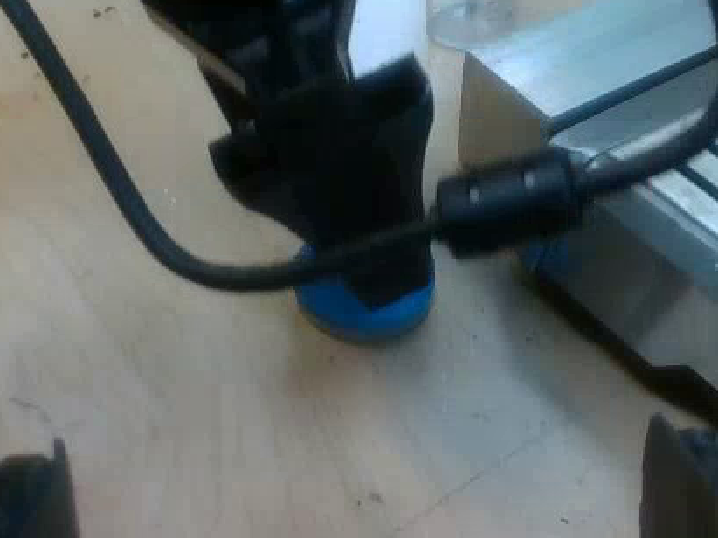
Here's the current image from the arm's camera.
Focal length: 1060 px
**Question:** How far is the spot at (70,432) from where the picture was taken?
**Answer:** 13.5 inches

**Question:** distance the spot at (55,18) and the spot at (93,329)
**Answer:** 8.2 inches

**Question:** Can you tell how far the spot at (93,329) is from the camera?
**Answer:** 14.8 inches

